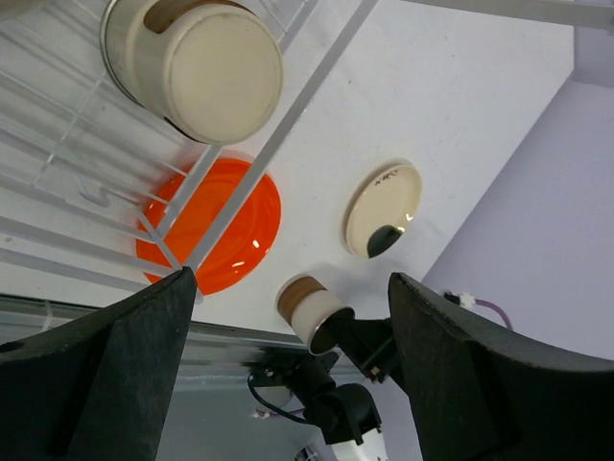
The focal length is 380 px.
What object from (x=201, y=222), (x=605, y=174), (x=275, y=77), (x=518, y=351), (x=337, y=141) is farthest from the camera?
(x=605, y=174)

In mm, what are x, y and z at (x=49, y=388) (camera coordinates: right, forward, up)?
(-46, 66, -28)

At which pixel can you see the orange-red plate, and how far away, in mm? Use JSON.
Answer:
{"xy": [240, 230], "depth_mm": 399}

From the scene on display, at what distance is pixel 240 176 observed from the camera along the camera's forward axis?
0.357 metres

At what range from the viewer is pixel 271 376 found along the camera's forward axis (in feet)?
1.908

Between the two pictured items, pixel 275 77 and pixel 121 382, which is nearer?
pixel 121 382

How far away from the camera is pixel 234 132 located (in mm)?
194

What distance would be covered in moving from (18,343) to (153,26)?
148 mm

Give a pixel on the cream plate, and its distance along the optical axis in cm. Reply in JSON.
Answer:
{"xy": [384, 206], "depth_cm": 55.3}

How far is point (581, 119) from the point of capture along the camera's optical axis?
2.481 feet

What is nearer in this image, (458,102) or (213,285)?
(213,285)

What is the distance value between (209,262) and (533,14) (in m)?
0.329

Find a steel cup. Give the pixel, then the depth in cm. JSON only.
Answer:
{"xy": [197, 62], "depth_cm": 16.5}

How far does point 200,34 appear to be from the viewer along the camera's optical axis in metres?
0.160

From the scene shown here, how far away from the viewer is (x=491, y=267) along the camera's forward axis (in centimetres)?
77.1

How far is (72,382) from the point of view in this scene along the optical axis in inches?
2.87

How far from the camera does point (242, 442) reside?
0.658 metres

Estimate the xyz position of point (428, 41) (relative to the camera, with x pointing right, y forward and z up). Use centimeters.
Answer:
(14.6, 44.3, 22.7)

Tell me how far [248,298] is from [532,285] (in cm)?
56.9

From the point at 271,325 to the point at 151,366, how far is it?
17.16 inches
